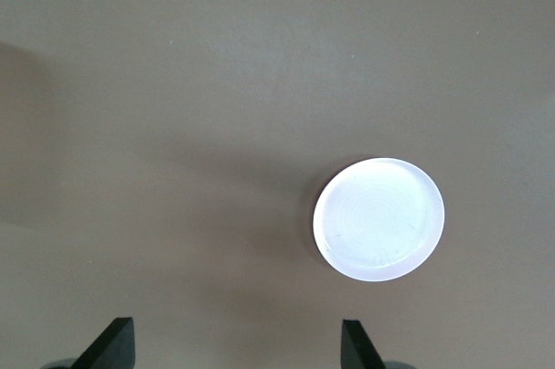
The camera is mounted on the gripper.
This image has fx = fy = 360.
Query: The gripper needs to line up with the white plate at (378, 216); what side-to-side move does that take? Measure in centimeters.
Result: Right by 18.2 cm.
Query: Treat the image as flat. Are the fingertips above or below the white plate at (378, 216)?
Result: Below.
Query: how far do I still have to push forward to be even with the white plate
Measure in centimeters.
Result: 35.6 cm.
